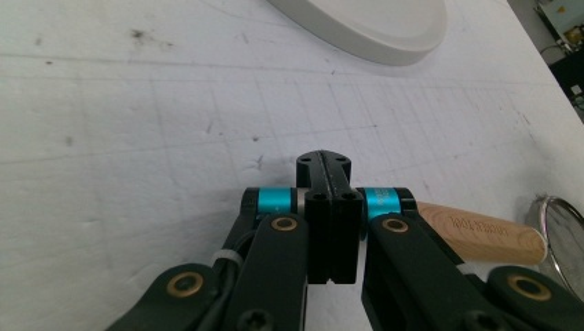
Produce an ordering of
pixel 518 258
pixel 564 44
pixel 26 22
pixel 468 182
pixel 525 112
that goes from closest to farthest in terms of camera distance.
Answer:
pixel 26 22
pixel 518 258
pixel 468 182
pixel 525 112
pixel 564 44

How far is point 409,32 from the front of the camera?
18.2 centimetres

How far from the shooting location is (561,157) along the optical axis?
0.274m

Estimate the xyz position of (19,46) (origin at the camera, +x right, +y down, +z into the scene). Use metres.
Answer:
(-0.074, -0.032, 0.081)

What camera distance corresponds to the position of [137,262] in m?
0.076

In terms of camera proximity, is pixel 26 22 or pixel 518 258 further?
pixel 518 258

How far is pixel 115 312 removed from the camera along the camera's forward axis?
0.070 meters

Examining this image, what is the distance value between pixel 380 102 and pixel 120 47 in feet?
0.393

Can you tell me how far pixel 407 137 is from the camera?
159 millimetres

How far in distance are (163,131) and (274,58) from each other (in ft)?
0.201

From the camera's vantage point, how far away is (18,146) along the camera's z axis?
0.238ft

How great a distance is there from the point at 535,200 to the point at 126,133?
0.256m

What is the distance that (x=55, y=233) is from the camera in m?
0.070

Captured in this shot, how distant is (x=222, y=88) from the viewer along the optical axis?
11.0 cm

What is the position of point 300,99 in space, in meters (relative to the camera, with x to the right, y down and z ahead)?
(0.004, -0.028, 0.128)

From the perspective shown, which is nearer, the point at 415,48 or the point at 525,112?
the point at 415,48

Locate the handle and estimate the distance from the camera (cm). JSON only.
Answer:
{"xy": [482, 235], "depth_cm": 11.4}
